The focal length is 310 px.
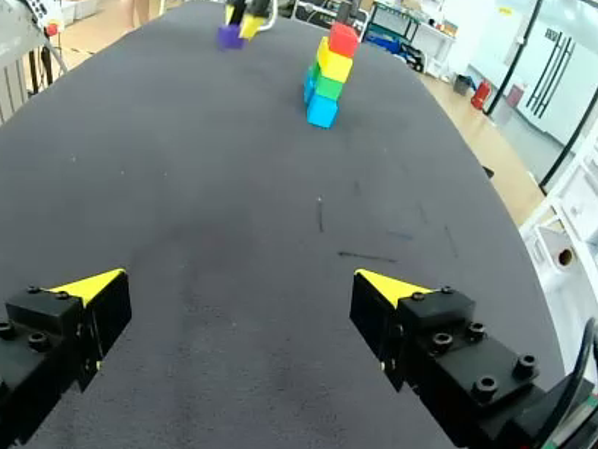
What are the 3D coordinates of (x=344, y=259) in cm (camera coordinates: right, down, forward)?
(3.7, 2.9, 25.1)

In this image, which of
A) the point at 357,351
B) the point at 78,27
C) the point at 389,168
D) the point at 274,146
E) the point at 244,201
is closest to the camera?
the point at 357,351

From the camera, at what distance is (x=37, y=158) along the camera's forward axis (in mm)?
197

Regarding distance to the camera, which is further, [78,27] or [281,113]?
[78,27]

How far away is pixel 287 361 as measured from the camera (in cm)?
18.2

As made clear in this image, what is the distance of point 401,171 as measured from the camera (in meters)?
0.369

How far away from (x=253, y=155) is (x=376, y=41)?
159.86 inches

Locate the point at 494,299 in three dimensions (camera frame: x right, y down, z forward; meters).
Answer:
(0.210, 0.089, 0.277)

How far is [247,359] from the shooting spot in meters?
0.175

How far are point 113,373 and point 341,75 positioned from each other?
0.373m

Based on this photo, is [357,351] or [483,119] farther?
[483,119]

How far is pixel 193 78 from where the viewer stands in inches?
14.31

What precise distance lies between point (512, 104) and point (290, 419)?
16.293 ft

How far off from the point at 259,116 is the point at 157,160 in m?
0.146

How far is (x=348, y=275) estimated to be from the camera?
0.791 ft

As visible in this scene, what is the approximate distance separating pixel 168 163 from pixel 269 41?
0.437 metres

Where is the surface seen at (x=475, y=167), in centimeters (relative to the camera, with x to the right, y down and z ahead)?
(30.5, -8.1, 46.0)

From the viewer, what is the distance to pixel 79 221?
0.608 ft

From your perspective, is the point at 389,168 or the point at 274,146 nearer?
the point at 274,146

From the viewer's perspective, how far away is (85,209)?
7.58 inches

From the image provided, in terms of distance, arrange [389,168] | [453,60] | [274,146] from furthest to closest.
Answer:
[453,60], [389,168], [274,146]

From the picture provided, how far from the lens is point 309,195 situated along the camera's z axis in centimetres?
28.7

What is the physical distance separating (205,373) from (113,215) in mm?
132
